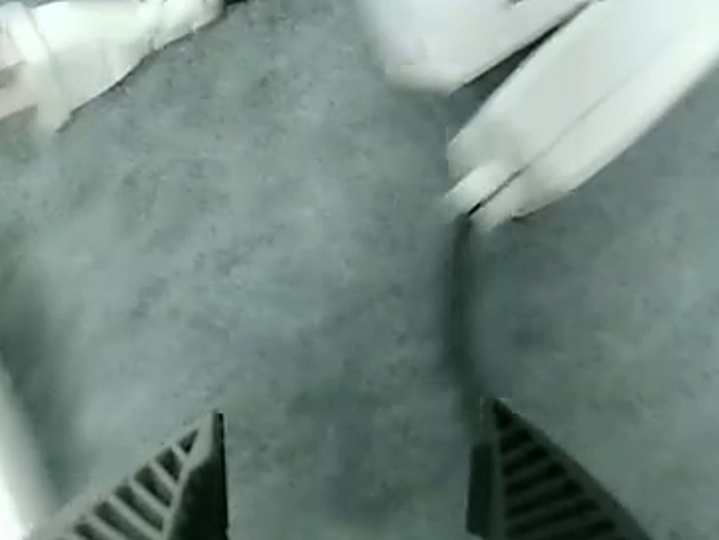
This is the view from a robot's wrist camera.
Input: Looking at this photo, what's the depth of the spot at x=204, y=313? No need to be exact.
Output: about 0.16 metres
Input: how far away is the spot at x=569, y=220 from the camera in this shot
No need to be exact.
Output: about 0.17 metres
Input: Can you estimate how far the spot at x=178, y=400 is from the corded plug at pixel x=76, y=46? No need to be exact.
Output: about 0.07 metres
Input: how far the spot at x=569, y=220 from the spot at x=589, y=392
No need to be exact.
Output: about 0.03 metres
